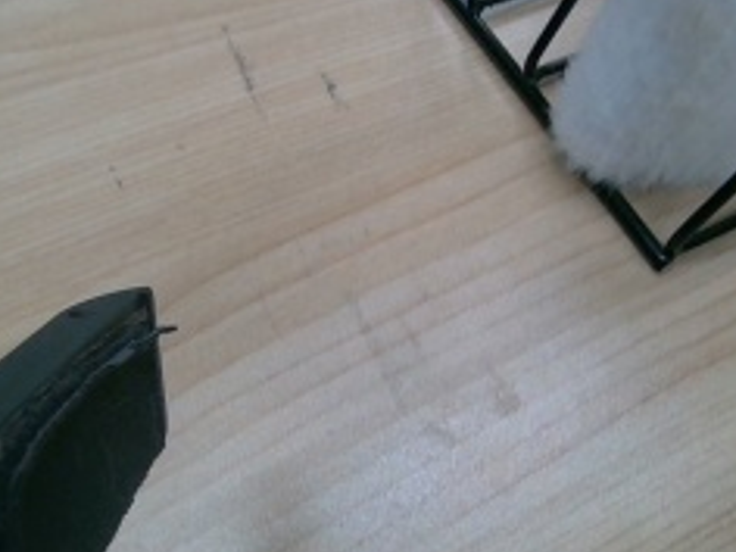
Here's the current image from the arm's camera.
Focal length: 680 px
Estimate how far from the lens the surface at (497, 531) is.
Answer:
0.138m
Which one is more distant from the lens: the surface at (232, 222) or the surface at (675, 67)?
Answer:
the surface at (232, 222)
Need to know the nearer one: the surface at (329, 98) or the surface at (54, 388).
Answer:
the surface at (54, 388)
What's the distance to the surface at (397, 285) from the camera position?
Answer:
0.165m
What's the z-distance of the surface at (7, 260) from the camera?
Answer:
0.175m
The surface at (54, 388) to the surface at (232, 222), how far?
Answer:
0.110m
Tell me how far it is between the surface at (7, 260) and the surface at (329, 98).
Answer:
0.096m
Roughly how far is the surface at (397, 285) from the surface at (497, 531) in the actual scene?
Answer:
0.060m
